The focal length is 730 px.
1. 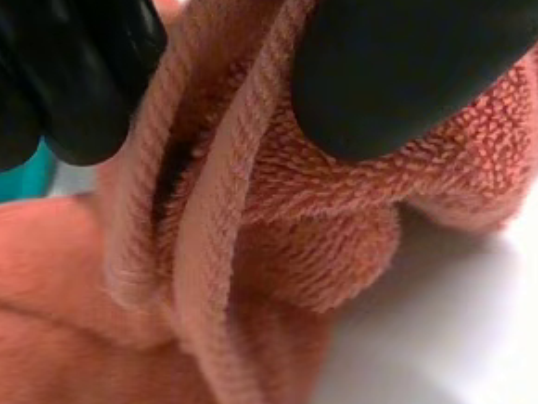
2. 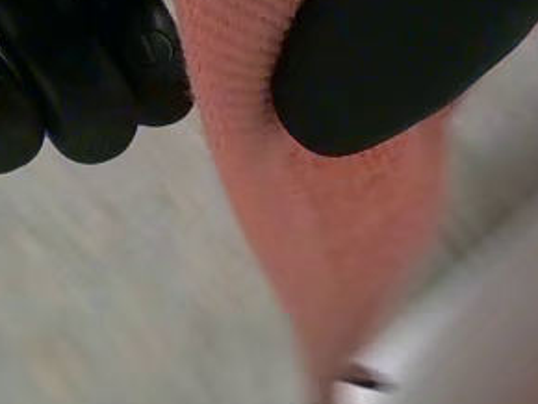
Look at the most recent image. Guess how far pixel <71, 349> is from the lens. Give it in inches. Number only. 19.2
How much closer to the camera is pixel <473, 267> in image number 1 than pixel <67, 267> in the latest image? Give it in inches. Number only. 11.7
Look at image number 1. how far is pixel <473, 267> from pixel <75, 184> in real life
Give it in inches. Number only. 5.9
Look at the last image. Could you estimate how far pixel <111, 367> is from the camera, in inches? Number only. 19.6
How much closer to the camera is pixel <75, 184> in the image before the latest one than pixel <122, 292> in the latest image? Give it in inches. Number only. 8.9
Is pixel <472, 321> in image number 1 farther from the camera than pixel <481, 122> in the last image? nope
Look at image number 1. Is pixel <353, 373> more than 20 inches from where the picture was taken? nope
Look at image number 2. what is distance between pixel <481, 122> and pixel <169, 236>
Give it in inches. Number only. 11.0
